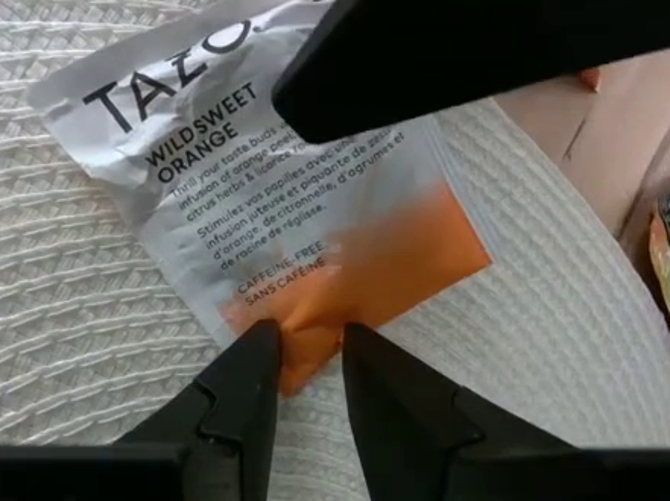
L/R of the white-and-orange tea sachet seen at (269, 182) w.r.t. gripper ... left
